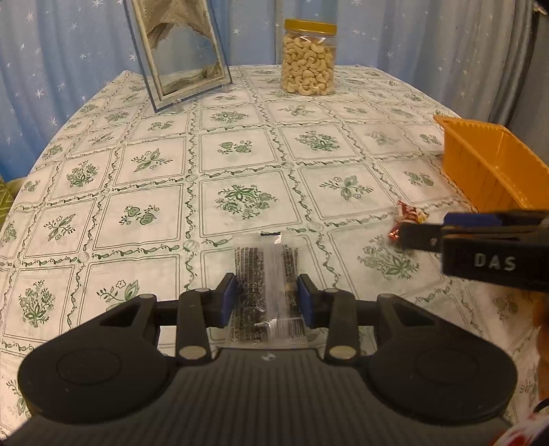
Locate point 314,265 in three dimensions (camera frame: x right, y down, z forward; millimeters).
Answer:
(34, 35, 182)

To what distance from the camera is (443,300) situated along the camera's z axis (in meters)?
0.156

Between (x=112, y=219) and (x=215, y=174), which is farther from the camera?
(x=215, y=174)

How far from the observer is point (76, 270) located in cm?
16.9

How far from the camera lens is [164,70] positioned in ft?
1.067

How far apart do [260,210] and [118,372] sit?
0.181 meters

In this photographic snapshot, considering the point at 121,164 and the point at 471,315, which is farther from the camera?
the point at 121,164

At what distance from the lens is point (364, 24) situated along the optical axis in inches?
22.27

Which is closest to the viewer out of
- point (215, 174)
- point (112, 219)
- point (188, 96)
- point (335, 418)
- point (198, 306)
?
point (335, 418)

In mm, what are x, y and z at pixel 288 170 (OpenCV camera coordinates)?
(21, -48, 259)

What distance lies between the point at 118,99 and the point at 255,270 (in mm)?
492

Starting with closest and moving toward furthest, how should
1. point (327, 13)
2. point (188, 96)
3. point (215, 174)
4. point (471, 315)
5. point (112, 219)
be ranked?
point (471, 315) < point (112, 219) < point (215, 174) < point (188, 96) < point (327, 13)

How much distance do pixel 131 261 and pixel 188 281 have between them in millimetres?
53

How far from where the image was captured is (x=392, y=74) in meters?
0.766

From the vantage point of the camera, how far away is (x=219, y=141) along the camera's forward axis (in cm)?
29.5

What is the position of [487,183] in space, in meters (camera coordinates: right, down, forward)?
(0.227, -0.035, 0.191)

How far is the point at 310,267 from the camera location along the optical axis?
18.1 cm

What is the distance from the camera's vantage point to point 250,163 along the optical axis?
26.7 centimetres

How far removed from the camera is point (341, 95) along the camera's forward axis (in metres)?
0.421

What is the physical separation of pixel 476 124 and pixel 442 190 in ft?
0.449

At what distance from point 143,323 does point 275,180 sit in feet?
0.641

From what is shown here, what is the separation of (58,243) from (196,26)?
1.287 feet

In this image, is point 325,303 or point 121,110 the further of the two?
point 121,110
